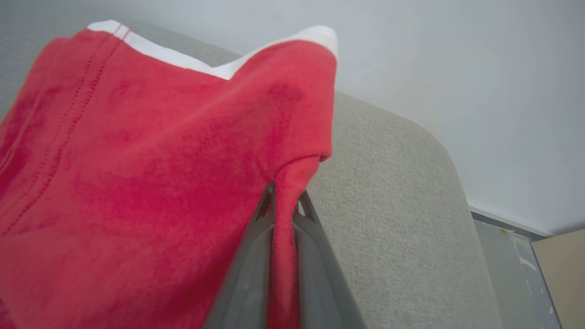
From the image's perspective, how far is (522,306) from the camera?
602mm

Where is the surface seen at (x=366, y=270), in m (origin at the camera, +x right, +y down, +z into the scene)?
(0.054, 0.068, 0.165)

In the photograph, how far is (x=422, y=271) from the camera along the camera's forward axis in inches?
7.21

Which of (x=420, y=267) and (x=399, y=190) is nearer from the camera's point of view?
(x=420, y=267)

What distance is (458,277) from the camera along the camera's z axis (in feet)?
0.636

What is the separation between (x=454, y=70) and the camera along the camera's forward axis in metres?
0.363

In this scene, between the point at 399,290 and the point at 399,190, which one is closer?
the point at 399,290

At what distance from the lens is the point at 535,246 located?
722mm

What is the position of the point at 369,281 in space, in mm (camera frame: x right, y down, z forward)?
(55, 75, 162)

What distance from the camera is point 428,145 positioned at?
0.298 metres

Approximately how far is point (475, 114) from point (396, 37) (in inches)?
8.85

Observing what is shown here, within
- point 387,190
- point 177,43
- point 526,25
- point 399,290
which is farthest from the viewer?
point 526,25

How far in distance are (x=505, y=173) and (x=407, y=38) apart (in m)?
0.431

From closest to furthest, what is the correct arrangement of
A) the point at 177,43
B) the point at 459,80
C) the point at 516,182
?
the point at 177,43 < the point at 459,80 < the point at 516,182

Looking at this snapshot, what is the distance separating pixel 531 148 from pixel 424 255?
488 millimetres

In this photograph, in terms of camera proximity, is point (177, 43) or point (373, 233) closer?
point (373, 233)

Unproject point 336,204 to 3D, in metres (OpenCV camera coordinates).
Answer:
(0.036, 0.020, 0.187)

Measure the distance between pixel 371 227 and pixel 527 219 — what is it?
0.795m

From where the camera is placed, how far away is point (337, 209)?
0.606 ft

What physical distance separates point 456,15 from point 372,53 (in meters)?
0.120

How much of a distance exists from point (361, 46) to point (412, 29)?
76 millimetres

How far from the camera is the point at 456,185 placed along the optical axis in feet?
0.881

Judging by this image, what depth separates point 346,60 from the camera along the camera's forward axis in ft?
1.240
